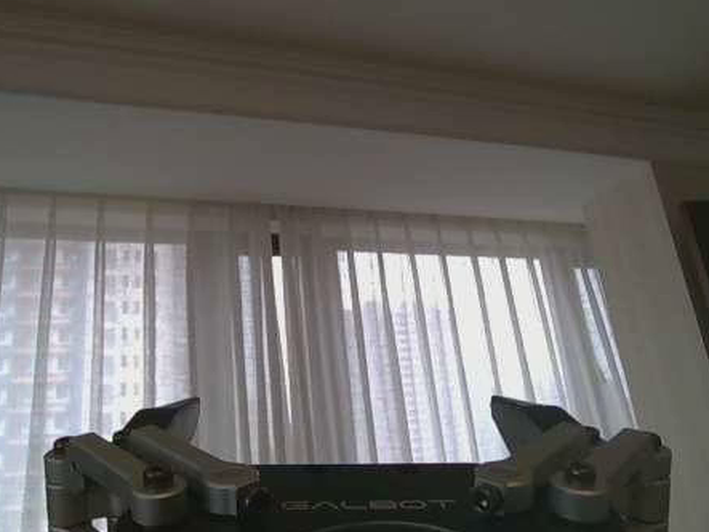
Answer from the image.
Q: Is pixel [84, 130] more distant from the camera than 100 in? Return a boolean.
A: false
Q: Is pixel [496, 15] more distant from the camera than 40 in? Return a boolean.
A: true
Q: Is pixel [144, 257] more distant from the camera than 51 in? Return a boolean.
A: true
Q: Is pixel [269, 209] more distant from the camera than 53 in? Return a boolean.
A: true
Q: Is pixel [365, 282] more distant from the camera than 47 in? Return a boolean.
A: true
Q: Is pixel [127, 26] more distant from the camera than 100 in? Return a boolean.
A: false
